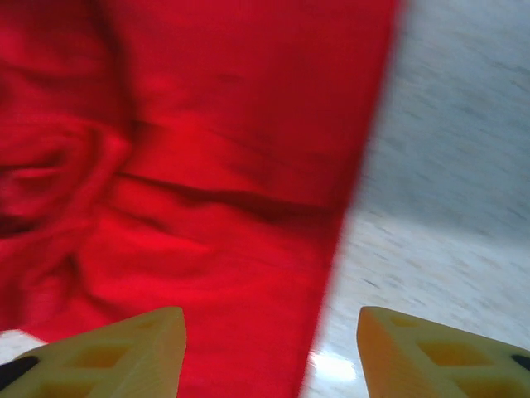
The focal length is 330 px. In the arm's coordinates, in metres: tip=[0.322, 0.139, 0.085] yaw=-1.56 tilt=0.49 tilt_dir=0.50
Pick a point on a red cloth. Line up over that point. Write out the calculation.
Red cloth: at (183, 137)
Going straight down, the gripper lands at: (303, 268)
Gap right in the image: about -0.061 m
Gap up in the image: about 0.066 m
Image right, in the arm's axes = (cos(yaw), sin(yaw)) = (cos(-1.56), sin(-1.56)) = (0.011, -1.000)
Image up, in the arm's axes = (-sin(yaw), cos(yaw)) = (1.000, 0.011)
Move = gap right * image right + gap up * image up = -0.061 * (0.011, -1.000) + 0.066 * (1.000, 0.011) = (0.065, 0.062) m
Goal = tip + move = (0.322, 0.139) + (0.065, 0.062) = (0.387, 0.201) m
Distance to move = sqrt(0.065^2 + 0.062^2) = 0.090 m
Lined up already (within 0.02 m)? 0.090 >= 0.02, so no
